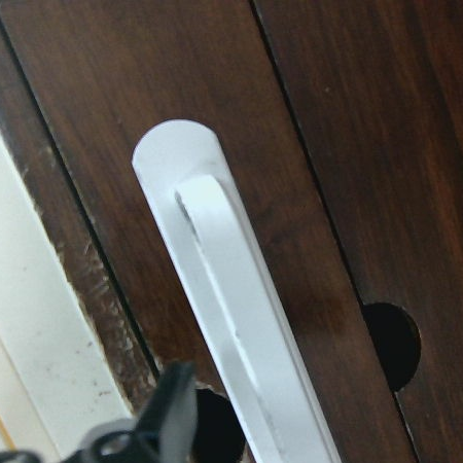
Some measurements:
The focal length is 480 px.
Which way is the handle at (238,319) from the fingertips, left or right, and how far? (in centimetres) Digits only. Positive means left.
2.9
